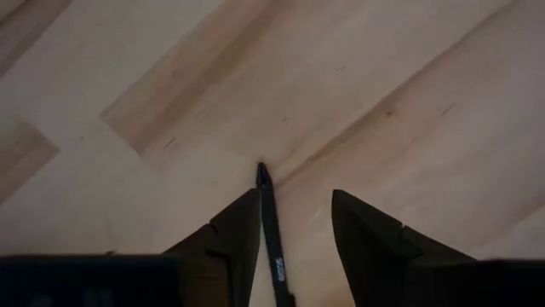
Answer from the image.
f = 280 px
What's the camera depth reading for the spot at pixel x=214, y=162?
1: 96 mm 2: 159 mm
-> 2
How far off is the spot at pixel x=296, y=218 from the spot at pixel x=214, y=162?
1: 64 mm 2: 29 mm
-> 1
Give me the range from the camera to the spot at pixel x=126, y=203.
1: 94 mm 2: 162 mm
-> 2
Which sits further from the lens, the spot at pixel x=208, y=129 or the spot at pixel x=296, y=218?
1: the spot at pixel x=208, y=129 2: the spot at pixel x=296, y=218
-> 2
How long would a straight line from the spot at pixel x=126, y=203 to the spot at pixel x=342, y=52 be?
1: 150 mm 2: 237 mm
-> 1
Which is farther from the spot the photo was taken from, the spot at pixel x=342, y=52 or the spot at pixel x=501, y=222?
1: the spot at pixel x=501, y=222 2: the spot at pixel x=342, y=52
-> 1
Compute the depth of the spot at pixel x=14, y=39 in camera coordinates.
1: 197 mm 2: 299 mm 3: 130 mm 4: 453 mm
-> 3
